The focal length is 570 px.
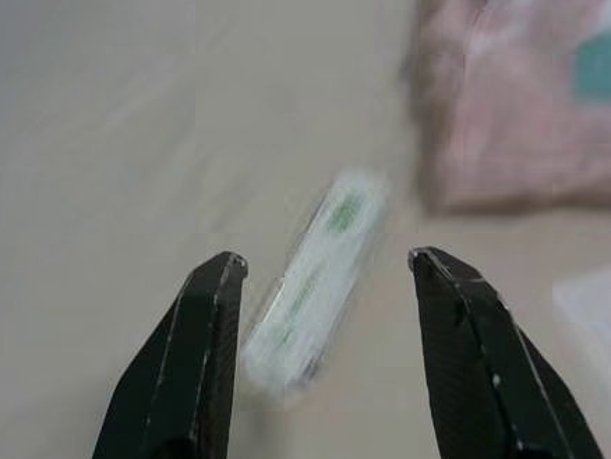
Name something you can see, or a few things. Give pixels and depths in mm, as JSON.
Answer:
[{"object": "white-green wrapper", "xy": [313, 281], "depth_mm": 320}]

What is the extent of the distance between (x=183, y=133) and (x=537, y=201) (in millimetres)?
249

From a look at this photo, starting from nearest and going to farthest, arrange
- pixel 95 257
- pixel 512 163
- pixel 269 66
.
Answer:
pixel 512 163 < pixel 95 257 < pixel 269 66

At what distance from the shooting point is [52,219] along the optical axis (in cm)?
39.6

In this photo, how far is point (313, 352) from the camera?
1.044 feet

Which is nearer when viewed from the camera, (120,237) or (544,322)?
(544,322)

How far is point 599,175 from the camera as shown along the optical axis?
0.31 m

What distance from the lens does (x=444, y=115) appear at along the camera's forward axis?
1.058ft

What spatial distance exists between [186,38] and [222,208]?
0.594ft

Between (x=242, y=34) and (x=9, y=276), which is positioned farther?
(x=242, y=34)

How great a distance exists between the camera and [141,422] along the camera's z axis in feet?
0.22

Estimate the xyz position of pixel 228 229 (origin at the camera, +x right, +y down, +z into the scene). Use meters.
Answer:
(-0.051, 0.000, 0.371)

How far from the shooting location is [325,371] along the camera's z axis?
0.32 meters

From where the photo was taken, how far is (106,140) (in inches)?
16.75

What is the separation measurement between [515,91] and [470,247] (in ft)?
0.32

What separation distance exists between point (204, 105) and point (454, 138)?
0.20m

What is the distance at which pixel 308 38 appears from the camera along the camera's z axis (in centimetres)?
45.3

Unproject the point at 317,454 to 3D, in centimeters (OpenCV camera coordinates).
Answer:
(0.6, 11.8, 30.2)
